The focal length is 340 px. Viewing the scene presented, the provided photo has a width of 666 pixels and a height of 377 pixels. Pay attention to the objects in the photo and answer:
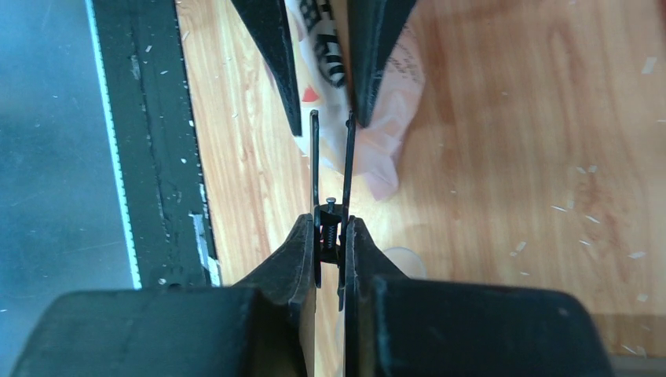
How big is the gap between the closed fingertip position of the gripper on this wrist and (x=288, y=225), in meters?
0.208

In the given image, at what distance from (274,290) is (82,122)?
484mm

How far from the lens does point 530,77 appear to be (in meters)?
0.273

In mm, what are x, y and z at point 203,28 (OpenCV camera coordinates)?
(-140, -175, 371)

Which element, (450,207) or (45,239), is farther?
(45,239)

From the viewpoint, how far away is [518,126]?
0.278 m

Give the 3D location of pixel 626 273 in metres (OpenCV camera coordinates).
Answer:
(0.232, 0.068, 0.260)

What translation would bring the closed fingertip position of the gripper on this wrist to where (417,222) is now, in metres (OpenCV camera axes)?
(0.087, 0.015, 0.161)

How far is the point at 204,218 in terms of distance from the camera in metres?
0.385

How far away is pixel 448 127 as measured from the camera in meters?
0.296

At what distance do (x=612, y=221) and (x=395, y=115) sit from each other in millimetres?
206

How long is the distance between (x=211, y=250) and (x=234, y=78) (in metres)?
0.194

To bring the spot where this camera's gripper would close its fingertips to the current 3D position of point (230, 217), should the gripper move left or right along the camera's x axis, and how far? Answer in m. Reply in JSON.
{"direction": "left", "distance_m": 0.104}

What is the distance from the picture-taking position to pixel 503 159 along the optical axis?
0.284m

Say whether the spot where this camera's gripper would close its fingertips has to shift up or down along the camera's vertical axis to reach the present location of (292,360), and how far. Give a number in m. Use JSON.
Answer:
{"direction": "down", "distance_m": 0.017}

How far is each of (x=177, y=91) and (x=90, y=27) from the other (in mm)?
157

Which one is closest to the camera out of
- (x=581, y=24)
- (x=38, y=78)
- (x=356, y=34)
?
(x=356, y=34)

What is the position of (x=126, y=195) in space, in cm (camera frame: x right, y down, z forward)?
(-25.4, 1.2, 41.7)

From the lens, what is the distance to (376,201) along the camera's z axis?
321 mm

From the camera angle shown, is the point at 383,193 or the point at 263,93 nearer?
the point at 383,193

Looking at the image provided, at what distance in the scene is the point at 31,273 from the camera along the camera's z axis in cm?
48.5

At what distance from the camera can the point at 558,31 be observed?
0.265 meters

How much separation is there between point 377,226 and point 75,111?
41.8 cm

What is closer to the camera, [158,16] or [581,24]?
[581,24]

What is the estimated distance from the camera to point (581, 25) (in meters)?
0.260

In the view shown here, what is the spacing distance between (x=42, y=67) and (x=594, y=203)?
65.0 centimetres

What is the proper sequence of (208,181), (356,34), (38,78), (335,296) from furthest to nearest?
1. (38,78)
2. (208,181)
3. (335,296)
4. (356,34)
